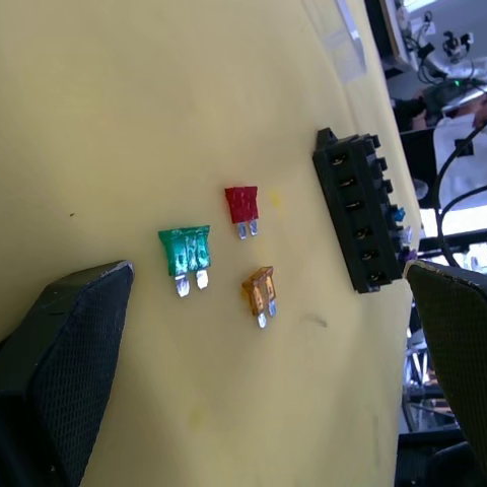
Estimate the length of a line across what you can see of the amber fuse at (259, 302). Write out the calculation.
Actual span ≈ 2.1 cm
Opposite edges: (256, 269), (262, 327)
Span in pixels = √((262 - 256)² + (327 - 269)²) = 58 px
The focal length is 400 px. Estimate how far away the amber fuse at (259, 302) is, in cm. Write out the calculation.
Depth = focal length · actual span / span in pixels = 400 · 2.1 / 58 = 14.5 cm
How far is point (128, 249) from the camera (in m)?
0.100
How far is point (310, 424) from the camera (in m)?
0.162
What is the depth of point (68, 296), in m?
0.070
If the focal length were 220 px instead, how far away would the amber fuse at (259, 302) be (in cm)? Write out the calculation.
Depth = focal length · actual span / span in pixels = 220 · 2.1 / 58 = 8.0 cm
